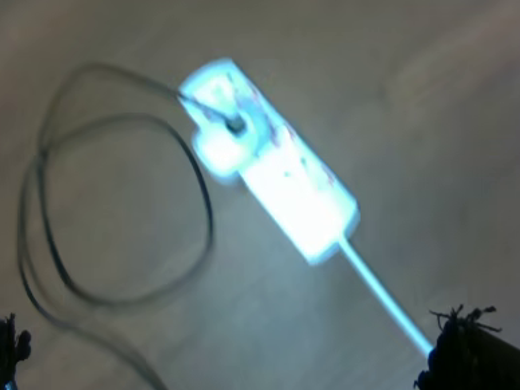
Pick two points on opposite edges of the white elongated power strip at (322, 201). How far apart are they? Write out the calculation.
True size ≈ 6.7 cm
Edge pixels: (287, 234), (342, 184)
Apparent size = √((342 - 287)² + (234 - 184)²) = 74 px
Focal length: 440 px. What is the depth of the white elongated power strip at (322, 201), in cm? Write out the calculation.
Distance from the camera = focal length × true size / apparent size = 440 × 6.7 / 74 = 39.8 cm
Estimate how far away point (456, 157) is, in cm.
38.7
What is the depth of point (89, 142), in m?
0.49
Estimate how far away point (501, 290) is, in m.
0.37
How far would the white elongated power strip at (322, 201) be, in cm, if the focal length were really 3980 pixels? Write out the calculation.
Distance from the camera = focal length × true size / apparent size = 3980 × 6.7 / 74 = 360.4 cm
